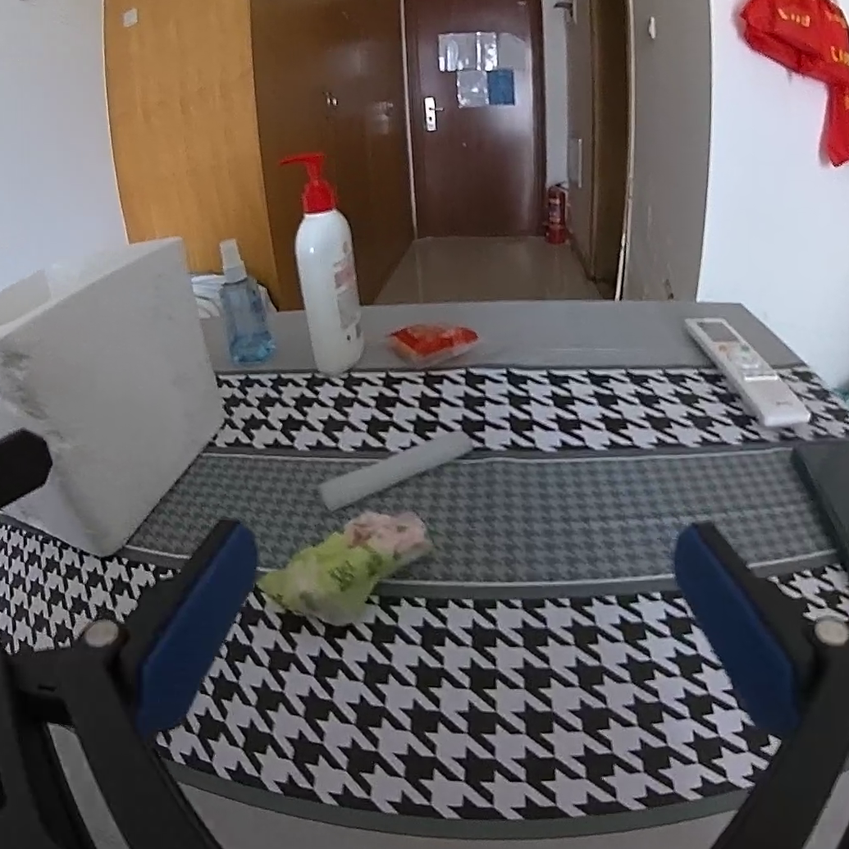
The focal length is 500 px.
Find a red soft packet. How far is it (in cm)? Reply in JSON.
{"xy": [435, 342], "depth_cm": 45.1}
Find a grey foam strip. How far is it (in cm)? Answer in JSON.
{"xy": [394, 472], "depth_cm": 31.9}
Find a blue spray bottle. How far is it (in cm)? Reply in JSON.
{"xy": [243, 316], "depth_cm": 46.5}
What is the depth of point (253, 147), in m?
1.281
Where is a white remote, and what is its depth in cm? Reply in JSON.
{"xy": [747, 369], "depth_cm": 38.9}
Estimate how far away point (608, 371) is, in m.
0.438
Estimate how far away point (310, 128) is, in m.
1.649
